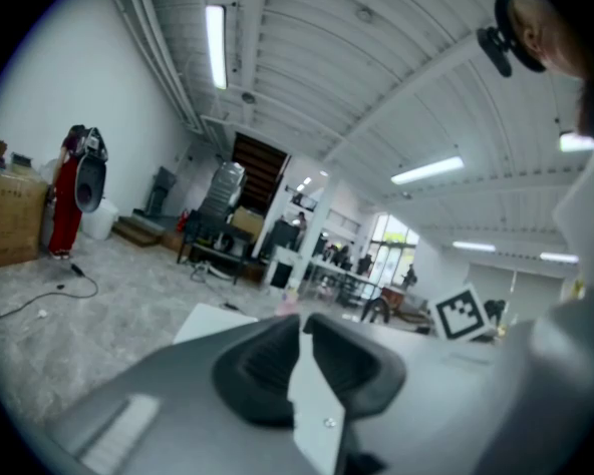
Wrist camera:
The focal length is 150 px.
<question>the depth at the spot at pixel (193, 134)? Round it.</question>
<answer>about 3.0 metres</answer>
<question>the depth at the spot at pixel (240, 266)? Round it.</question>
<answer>about 2.1 metres</answer>
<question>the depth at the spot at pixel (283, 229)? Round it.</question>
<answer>about 3.0 metres</answer>
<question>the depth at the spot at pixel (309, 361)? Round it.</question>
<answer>about 0.5 metres</answer>
